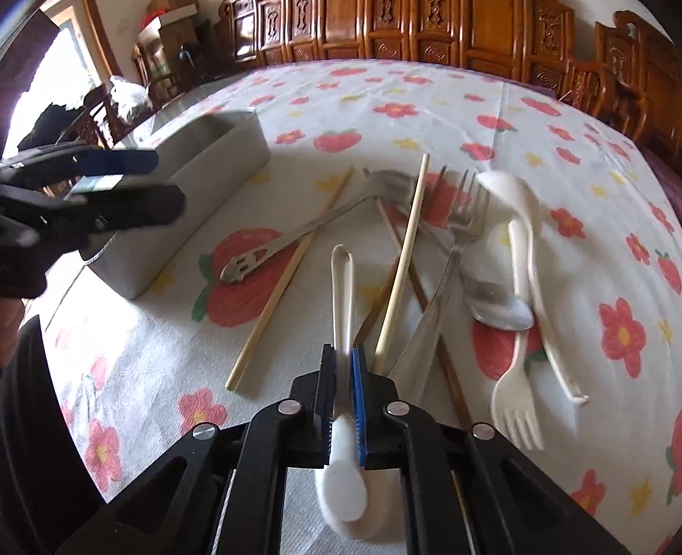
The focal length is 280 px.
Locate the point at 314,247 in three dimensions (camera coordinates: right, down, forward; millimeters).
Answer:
(-17, -19, 178)

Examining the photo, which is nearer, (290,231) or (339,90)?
(290,231)

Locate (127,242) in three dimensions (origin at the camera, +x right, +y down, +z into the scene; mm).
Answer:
(-154, -26, 153)

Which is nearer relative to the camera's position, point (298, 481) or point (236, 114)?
point (298, 481)

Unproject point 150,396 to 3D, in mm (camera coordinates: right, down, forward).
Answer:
(-121, 74, 131)

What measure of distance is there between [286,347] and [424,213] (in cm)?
12.6

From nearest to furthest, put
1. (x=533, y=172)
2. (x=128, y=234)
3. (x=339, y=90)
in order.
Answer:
(x=128, y=234) → (x=533, y=172) → (x=339, y=90)

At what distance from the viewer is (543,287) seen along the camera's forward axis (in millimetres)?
136

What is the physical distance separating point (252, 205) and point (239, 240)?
0.128 ft

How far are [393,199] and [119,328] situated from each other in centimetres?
23.9

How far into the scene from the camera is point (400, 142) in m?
0.244

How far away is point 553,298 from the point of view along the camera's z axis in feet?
0.430

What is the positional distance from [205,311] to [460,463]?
0.535ft

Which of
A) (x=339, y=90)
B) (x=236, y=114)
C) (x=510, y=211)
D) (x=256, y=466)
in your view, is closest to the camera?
(x=256, y=466)

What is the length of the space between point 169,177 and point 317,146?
0.594 feet

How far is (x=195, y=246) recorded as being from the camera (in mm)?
201

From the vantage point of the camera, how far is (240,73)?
4.301 ft

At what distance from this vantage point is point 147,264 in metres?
0.176

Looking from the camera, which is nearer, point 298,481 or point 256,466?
point 256,466

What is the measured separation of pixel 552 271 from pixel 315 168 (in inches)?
8.15

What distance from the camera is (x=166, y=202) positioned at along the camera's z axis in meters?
0.094

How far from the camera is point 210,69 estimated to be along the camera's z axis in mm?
1322

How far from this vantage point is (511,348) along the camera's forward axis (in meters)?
0.121
